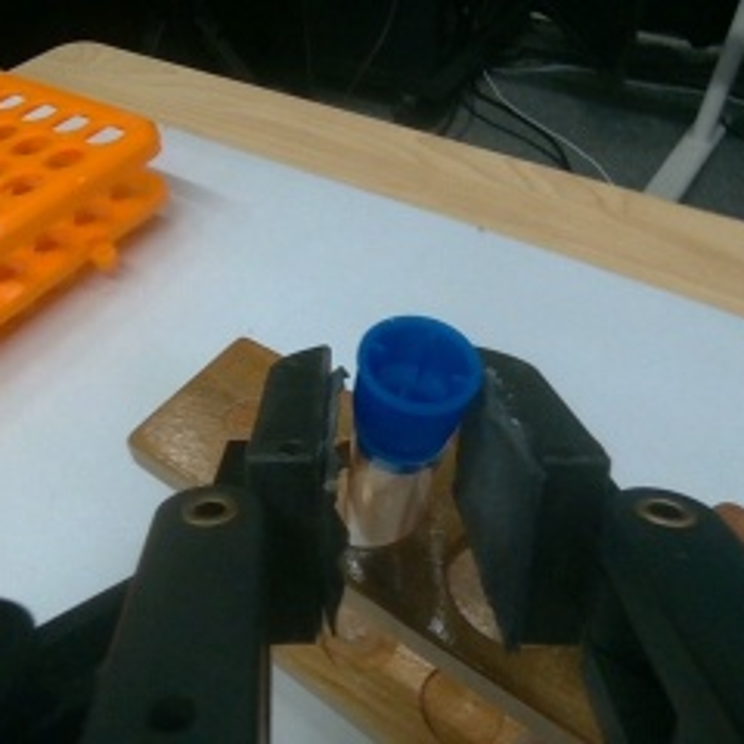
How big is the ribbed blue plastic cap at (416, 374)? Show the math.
Actual size ≈ 1.7 cm
Endpoints: (388, 460), (435, 319)
Size in pixels = sqrt((435 - 388)^2 + (460 - 319)^2) = 149 px
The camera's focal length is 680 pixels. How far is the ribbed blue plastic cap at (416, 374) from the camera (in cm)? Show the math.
Distance from the camera = focal length * actual size / size in pixels = 680 * 1.7 / 149 = 7.8 cm
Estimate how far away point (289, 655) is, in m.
0.173
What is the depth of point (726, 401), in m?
0.236
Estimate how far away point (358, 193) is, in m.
0.333
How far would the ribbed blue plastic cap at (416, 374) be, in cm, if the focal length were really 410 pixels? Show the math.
Distance from the camera = focal length * actual size / size in pixels = 410 * 1.7 / 149 = 4.7 cm
